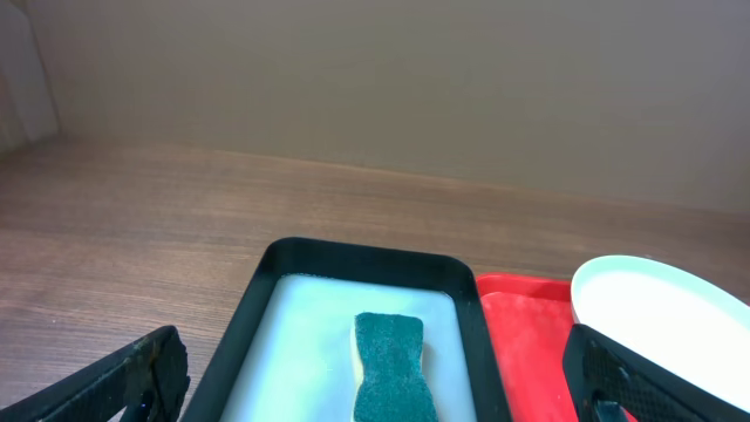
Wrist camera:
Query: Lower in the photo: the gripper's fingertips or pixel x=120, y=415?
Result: Pixel x=120, y=415
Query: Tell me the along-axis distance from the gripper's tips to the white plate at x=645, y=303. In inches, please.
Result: 9.1 inches
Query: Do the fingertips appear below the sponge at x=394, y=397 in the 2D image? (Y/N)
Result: N
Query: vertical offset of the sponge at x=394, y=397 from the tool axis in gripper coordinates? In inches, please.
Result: Down: 5.4 inches
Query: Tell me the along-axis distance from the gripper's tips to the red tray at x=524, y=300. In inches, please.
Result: 8.9 inches
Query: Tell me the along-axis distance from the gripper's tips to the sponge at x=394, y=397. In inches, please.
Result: 3.6 inches
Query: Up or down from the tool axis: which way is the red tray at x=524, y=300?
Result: Down
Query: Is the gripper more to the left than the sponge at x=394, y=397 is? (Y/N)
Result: Y
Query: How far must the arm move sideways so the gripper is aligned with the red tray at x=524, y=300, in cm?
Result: Right: 14.7 centimeters
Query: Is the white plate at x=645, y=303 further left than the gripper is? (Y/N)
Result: N
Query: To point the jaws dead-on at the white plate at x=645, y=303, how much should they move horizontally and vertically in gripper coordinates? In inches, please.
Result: Right: 10.7 inches / down: 7.0 inches
